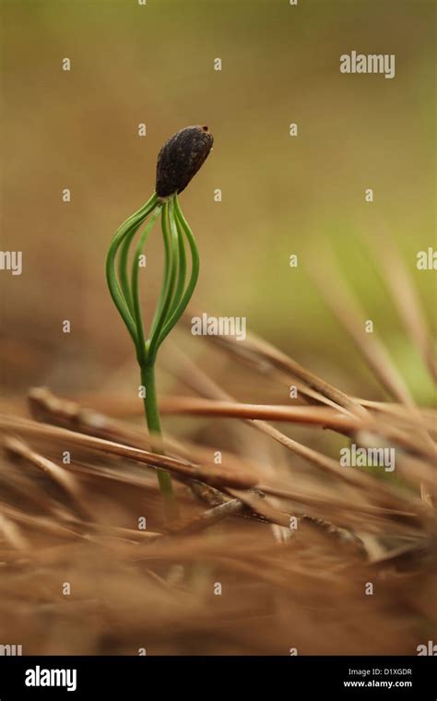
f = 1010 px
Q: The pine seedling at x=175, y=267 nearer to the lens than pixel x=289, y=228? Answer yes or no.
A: yes
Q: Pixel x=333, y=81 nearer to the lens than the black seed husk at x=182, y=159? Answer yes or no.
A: no
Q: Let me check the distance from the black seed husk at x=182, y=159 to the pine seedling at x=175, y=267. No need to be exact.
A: about 1 centimetre
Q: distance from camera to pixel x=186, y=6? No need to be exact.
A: about 15 centimetres
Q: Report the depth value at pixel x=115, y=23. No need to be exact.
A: about 15 centimetres
